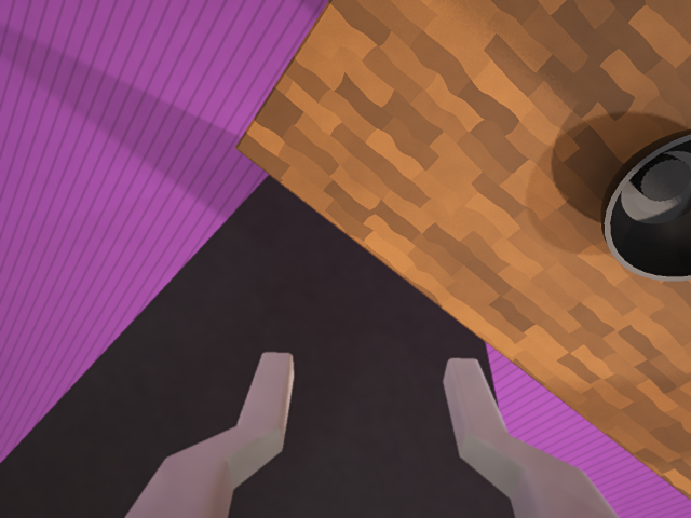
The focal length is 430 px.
(1) Is pixel (477,62) on the gripper's line, within 0.04 m?
Solution: no
(2) Pick whichever of pixel (63,449) and the bowl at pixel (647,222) is closer to the fingertips. Tell me briefly.
Solution: Nearer: the bowl
(3) How far off is the cap from whoever took this picture? Tell me briefly.
Solution: It's 0.245 m away.
(4) Side of the cap with respect to the end effector: left or right? Tell me briefly.
Solution: For the cap, it's right.
(5) How far does the hand have to reach forward to get level with pixel (554,0)? Tell me briefly.
Solution: Approx. 0.186 m.
(6) I need the approach-axis distance from the fingertips to pixel (477,62). Tell me briefly.
Solution: 0.188 m or so.
(7) Is pixel (554,0) to your left, gripper-wise?
Solution: no
